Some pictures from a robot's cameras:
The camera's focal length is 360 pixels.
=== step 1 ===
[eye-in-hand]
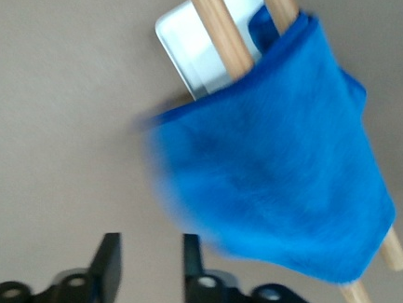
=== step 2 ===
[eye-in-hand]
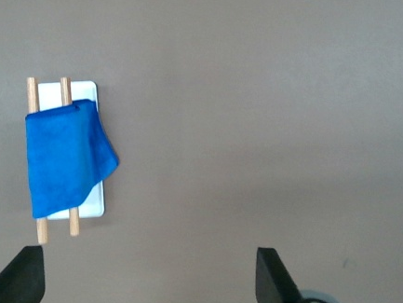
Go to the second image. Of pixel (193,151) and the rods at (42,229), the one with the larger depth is pixel (193,151).
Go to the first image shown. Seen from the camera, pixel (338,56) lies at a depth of 13.0 inches.
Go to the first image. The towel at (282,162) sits 8.1 inches from the camera.
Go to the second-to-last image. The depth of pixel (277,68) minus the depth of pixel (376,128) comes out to -6.2 inches.
